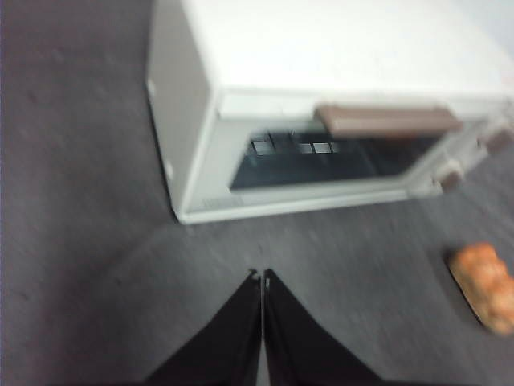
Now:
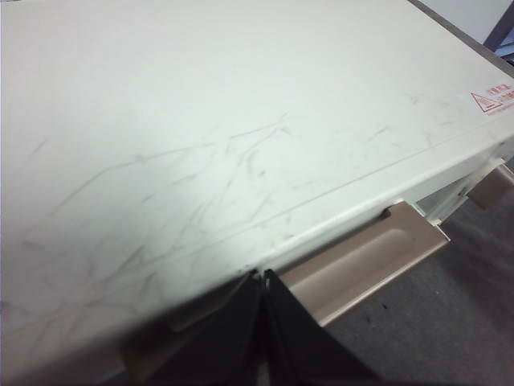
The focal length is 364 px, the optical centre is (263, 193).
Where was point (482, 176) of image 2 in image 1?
[494, 128]
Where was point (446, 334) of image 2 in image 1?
[444, 254]
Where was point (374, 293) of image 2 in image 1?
[422, 129]
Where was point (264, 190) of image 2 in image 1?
[381, 66]
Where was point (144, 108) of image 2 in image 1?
[327, 19]
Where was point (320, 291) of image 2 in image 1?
[398, 116]
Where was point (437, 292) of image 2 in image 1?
[444, 230]
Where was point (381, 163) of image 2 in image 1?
[439, 77]
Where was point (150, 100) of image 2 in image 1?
[330, 17]
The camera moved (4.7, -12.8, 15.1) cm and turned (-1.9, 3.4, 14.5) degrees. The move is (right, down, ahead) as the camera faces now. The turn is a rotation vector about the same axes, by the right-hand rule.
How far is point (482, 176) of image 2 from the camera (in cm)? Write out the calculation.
Same point in image 1: (494, 128)
Lens distortion: small
With the camera's turn undone = (494, 128) rotated by (1.9, -3.4, -14.5) degrees = (443, 66)
Parallax in y = 66 - 176 = -110 px
Pixels from centre = 66 - 193 = -127 px
Depth = (focal length * move down - pixels from centre * move ahead) / parallax = (364 * (-12.8) - (-127) * 15.1) / (-110) = (-4659.2 - (-1917.7)) / (-110) = -2741.5 / (-110) = 24.9 cm
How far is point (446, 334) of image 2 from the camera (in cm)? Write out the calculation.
Same point in image 1: (444, 254)
Lens distortion: small
With the camera's turn undone = (444, 254) rotated by (1.9, -3.4, -14.5) degrees = (425, 197)
Parallax in y = 197 - 334 = -137 px
Pixels from centre = 197 - 193 = 4 px
Depth = (focal length * move down - pixels from centre * move ahead) / parallax = (364 * (-12.8) - 4 * 15.1) / (-137) = (-4659.2 - 60.4) / (-137) = -4719.6 / (-137) = 34.4 cm
